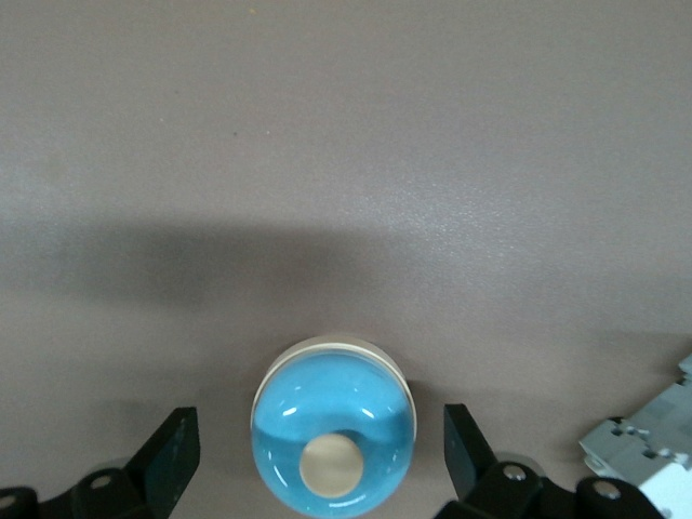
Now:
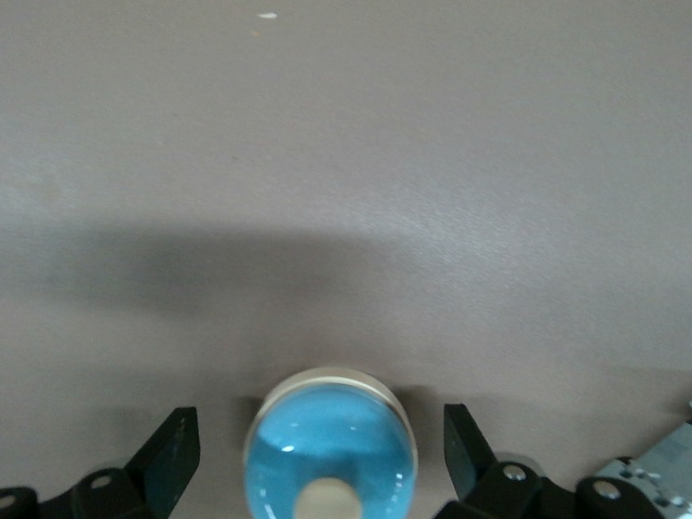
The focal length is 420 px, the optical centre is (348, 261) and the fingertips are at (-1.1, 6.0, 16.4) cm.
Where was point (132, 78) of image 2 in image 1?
[132, 56]
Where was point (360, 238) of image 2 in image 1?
[359, 231]
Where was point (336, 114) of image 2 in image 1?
[334, 91]
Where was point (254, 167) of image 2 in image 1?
[253, 141]
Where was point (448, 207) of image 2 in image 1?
[447, 200]
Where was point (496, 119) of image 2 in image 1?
[495, 110]
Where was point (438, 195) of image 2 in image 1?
[438, 188]
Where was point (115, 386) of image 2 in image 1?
[119, 379]
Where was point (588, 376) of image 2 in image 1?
[580, 340]
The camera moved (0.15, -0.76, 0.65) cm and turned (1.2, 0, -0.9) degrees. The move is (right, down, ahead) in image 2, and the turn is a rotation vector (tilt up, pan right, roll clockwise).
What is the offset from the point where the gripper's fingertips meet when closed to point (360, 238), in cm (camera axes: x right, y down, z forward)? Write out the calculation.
Match in image 1: (359, 231)
Lens distortion: small
Without the rotation = (359, 231) rotated by (-1.2, 0, 0.9) degrees = (359, 240)
Parallax in y = 240 - 238 = 2 px, too small to triangulate
Depth by eye ~ 16.1 cm
Right of the camera = (x - centre x) * depth / focal length = (360 - 348) * 16.1 / 420 = 0.5 cm
Down from the camera = (y - centre y) * depth / focal length = (238 - 261) * 16.1 / 420 = -0.9 cm
Offset = (right, down, depth) - fingertips = (0.5, -0.9, 16.1) - (-1.1, 6.0, 16.4) = (1.6, -6.9, -0.3) cm
Between the fingers? no
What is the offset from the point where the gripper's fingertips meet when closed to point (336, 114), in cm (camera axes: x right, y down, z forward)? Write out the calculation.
Match in image 1: (334, 91)
Lens distortion: small
Without the rotation = (334, 91) rotated by (-1.2, 0, 0.9) degrees = (337, 101)
Parallax in y = 101 - 114 = -13 px
Pixels from centre = 101 - 261 = -160 px
Depth = (focal length * move down - pixels from centre * move ahead) / parallax = (420 * (-0.76) - (-160) * 0.65) / (-13) = (-319.2 - (-104)) / (-13) = -215.2 / (-13) = 16.6 cm
Right of the camera = (x - centre x) * depth / focal length = (336 - 348) * 16.6 / 420 = -0.5 cm
Down from the camera = (y - centre y) * depth / focal length = (114 - 261) * 16.6 / 420 = -5.8 cm
Offset = (right, down, depth) - fingertips = (-0.5, -5.8, 16.6) - (-1.1, 6.0, 16.4) = (0.6, -11.8, 0.2) cm
Between the fingers? no
